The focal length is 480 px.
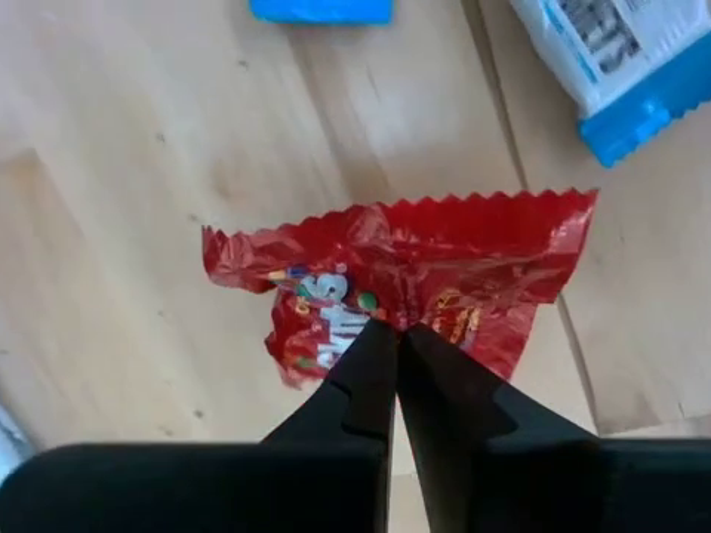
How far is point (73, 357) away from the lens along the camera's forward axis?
172 millimetres

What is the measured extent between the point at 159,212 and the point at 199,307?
32mm

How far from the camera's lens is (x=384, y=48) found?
119 millimetres

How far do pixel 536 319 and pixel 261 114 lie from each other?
0.095m

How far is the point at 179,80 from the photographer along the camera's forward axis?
13.2 cm

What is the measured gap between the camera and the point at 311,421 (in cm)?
6.4

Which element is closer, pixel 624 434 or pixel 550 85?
pixel 550 85

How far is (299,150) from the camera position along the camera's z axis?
0.132 metres

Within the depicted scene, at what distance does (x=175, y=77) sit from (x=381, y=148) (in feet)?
0.198

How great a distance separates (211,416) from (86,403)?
0.163ft

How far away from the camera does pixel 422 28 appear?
117 mm

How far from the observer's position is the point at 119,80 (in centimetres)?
13.6

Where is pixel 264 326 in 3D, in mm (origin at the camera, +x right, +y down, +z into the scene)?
(-29, 19, 153)

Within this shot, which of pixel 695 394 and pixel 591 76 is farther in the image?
pixel 695 394

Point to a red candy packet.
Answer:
(394, 274)

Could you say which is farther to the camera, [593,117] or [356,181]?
[356,181]

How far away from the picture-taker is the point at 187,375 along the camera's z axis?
6.50 inches

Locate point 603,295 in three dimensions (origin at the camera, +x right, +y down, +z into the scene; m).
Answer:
(0.067, 0.008, 0.129)
